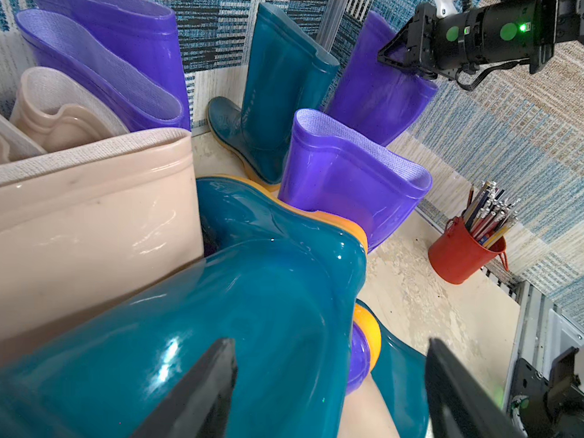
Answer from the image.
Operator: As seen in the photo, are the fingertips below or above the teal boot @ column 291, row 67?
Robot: below
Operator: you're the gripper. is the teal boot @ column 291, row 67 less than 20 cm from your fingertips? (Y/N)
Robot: N
